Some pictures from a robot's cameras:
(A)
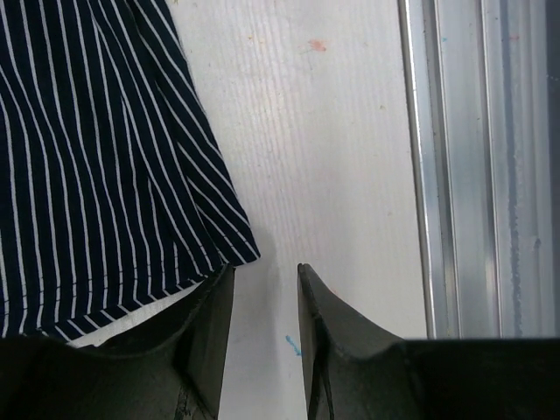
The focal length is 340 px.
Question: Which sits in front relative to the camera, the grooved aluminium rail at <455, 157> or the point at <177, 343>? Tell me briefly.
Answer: It looks like the point at <177, 343> is nearer.

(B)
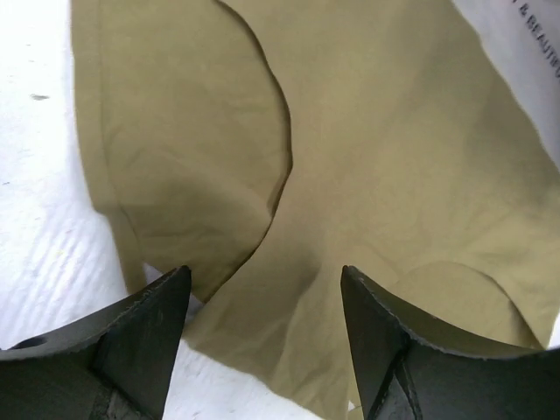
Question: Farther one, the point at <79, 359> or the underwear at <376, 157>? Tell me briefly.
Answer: That's the underwear at <376, 157>.

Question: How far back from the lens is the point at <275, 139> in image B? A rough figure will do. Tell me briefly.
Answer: It's about 0.15 m away.

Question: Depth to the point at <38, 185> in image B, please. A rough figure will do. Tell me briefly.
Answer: About 0.13 m from the camera.

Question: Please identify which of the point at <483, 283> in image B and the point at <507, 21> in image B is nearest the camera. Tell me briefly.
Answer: The point at <507, 21> in image B is closer.

